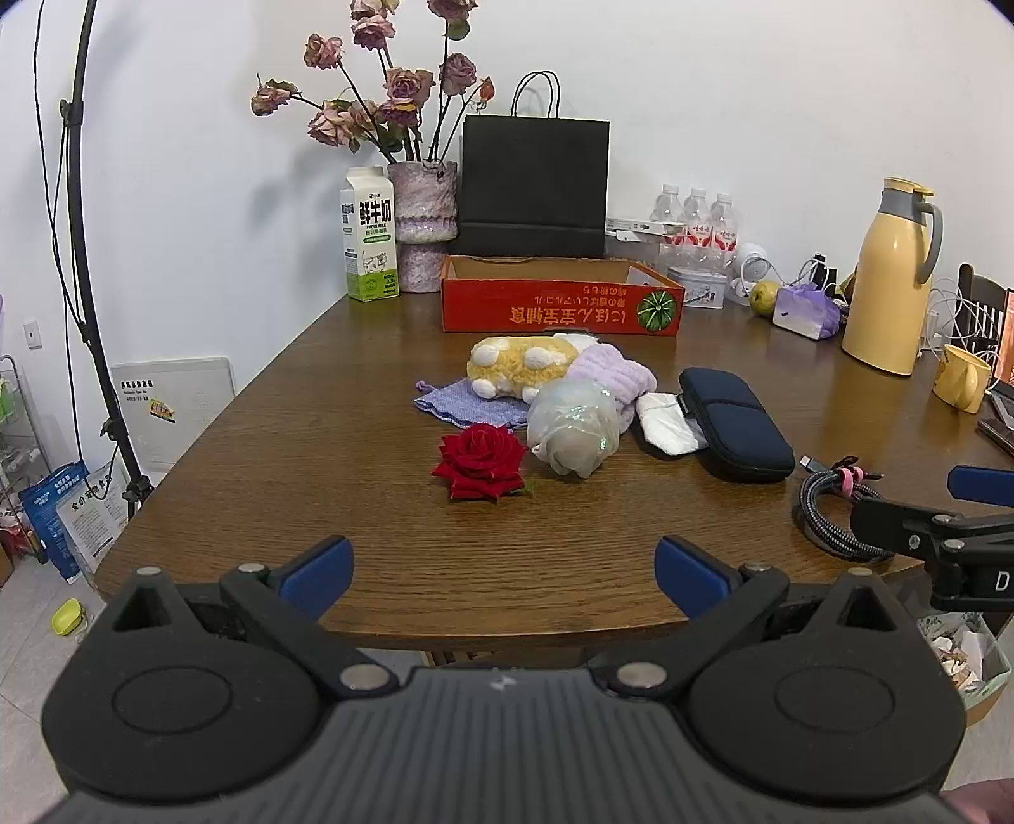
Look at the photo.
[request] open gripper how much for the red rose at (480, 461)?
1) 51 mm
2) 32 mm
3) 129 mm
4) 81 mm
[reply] 1)
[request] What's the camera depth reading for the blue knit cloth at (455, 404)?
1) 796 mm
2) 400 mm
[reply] 2)
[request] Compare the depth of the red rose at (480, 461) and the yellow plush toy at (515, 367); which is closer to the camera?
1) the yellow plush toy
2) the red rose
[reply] 2)
